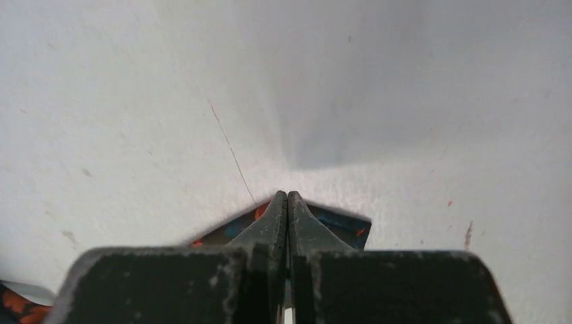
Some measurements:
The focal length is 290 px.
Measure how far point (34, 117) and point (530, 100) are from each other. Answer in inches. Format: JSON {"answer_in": 10.9}
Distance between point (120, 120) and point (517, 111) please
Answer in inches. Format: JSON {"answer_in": 8.2}
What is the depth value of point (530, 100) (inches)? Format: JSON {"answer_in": 4.9}
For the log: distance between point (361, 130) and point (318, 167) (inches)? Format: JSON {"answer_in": 1.2}
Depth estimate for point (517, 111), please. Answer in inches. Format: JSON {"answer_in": 5.0}
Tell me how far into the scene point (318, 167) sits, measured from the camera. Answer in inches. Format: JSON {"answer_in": 6.3}
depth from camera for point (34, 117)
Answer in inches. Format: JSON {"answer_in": 7.3}
